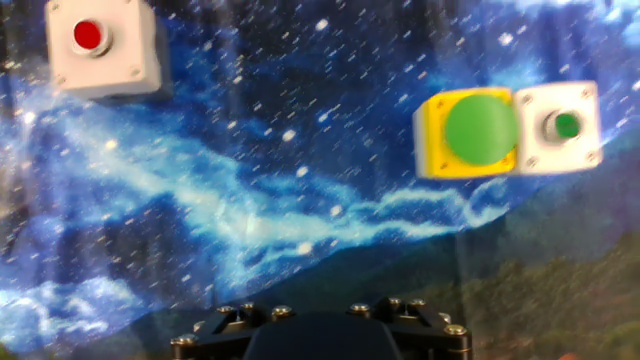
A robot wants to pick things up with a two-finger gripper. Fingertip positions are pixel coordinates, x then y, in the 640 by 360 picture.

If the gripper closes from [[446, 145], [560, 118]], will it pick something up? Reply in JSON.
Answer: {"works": false, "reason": "too_narrow"}

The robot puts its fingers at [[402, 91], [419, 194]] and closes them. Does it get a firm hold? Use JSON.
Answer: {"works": false, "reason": "slips"}

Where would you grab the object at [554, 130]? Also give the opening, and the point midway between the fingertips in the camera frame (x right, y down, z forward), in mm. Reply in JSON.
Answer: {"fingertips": [[500, 73], [507, 189]], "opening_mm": 80, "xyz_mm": [123, -37, 310]}

